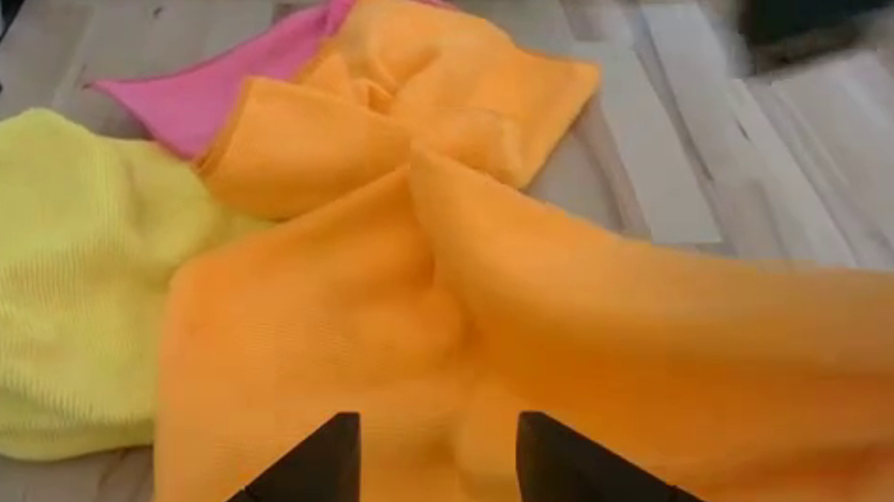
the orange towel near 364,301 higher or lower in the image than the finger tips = higher
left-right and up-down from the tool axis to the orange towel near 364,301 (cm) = left by 2, then down by 3
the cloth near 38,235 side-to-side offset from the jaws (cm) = left by 16
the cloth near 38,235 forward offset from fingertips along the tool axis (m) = 0.16
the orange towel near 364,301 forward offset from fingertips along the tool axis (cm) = 16
